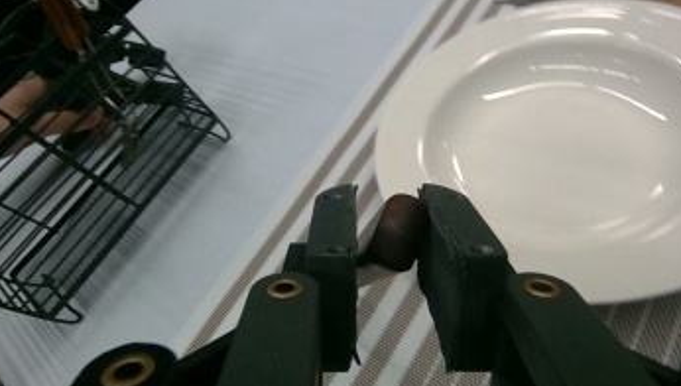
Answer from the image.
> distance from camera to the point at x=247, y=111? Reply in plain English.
Close to 16.1 inches.
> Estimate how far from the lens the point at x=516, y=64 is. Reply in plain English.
The camera is 11.5 inches from the point at x=516, y=64.
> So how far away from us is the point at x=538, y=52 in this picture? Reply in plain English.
Depth: 11.3 inches.
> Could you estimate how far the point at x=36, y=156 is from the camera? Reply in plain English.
Somewhere near 19.9 inches.
